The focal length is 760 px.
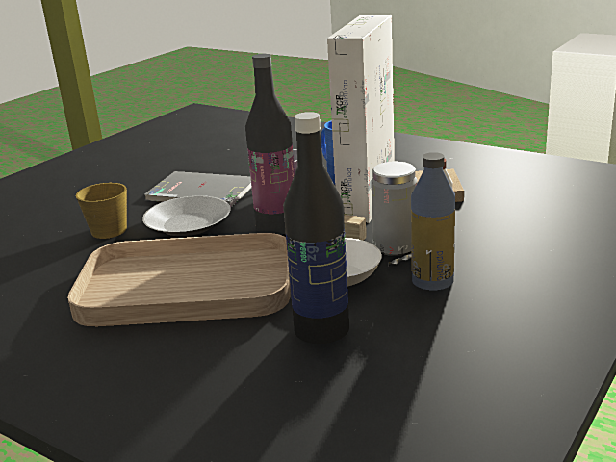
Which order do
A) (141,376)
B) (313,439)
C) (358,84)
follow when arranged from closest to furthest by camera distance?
(313,439) → (141,376) → (358,84)

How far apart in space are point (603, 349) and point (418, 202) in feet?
1.024

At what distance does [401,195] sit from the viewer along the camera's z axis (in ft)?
3.843

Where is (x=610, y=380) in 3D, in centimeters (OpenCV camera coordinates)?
(37.2, 18.4, 92.7)

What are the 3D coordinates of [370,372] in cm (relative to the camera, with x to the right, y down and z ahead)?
(7.7, 17.5, 94.8)

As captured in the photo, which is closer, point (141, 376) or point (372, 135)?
point (141, 376)

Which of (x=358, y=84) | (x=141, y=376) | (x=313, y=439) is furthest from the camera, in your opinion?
(x=358, y=84)

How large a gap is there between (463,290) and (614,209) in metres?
0.397

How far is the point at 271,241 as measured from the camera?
126.1cm

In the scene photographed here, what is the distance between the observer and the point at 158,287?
117.6 cm

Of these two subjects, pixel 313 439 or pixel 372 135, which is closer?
pixel 313 439

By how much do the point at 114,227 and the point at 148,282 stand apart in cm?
20.1

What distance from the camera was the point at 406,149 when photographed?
1.669 meters

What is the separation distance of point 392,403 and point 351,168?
51.8 cm

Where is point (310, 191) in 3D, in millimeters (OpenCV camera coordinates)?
(3, -49, 931)

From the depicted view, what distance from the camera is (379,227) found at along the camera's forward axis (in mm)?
1206

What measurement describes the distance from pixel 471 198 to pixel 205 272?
0.519m

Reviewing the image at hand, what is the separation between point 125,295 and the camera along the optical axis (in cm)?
115.9

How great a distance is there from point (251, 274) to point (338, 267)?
0.252 meters

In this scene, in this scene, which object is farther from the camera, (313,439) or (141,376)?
(141,376)

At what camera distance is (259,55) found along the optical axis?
48.45 inches

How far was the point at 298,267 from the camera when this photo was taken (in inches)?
38.23

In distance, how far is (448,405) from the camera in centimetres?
87.9
